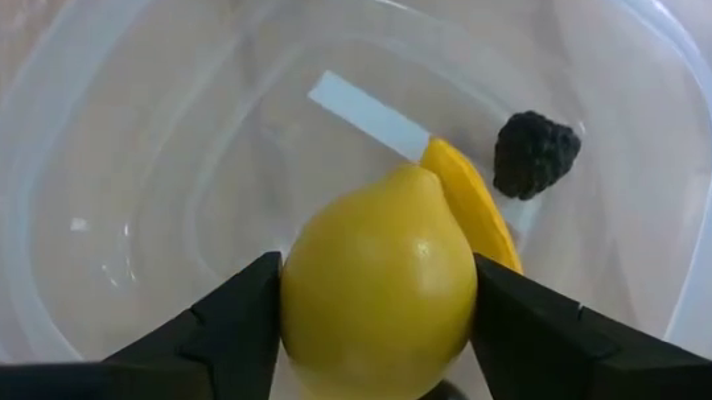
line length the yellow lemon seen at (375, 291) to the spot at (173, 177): 0.094 meters
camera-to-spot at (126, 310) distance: 0.137 meters
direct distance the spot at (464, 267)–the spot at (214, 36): 0.123 meters
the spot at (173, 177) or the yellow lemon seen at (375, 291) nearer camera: The yellow lemon seen at (375, 291)
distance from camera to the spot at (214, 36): 0.154 meters
